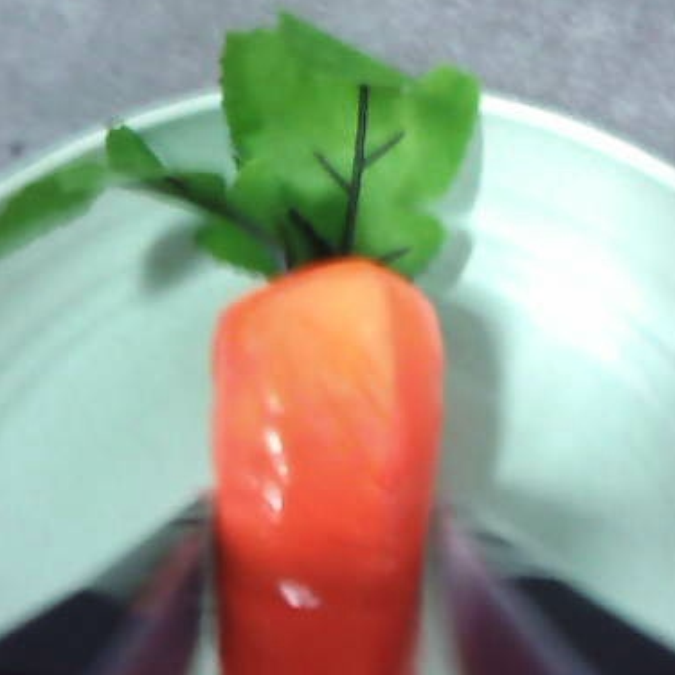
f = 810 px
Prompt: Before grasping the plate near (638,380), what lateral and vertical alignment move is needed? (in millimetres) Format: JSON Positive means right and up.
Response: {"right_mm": 57, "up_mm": 14}

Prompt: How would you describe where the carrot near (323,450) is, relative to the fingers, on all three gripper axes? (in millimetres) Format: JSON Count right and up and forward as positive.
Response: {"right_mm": -1, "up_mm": 18, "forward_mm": -12}

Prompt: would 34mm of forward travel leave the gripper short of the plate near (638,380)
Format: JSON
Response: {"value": false}

